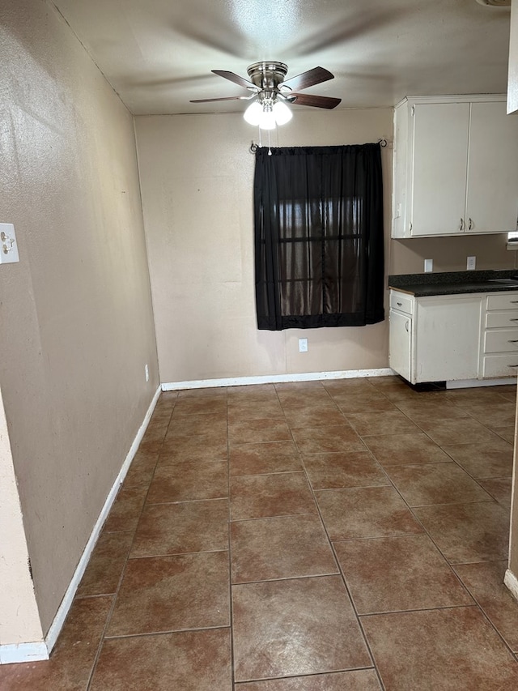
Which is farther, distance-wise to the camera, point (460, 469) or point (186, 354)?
point (186, 354)

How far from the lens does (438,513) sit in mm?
2291

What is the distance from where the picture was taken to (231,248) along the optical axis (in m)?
4.24

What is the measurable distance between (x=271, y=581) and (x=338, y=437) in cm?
149

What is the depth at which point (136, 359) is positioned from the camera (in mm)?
3395

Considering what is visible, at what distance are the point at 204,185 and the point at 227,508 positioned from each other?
2844 mm

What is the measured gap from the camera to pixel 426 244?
14.2 ft

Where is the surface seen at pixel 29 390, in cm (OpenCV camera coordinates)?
(-76, 15, 155)

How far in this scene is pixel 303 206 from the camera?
4.10m

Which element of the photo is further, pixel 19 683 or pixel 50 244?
pixel 50 244

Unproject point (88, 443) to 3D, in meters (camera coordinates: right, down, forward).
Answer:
(-0.79, 0.46, 2.17)

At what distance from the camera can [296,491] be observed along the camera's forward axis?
2.57 m

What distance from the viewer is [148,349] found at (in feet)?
13.0

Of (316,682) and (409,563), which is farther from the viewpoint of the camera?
(409,563)

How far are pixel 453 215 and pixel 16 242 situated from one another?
356cm

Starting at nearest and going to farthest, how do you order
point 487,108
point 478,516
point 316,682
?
point 316,682, point 478,516, point 487,108

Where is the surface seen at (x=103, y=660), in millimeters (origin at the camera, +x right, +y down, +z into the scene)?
(-513, 1037, 1537)

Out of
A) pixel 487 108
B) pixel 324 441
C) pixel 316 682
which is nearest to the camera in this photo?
pixel 316 682

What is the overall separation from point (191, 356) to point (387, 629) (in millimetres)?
3125

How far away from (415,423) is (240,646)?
2.26 meters

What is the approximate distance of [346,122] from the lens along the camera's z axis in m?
4.08

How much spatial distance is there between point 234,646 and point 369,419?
223 centimetres

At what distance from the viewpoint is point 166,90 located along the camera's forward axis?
3336 millimetres
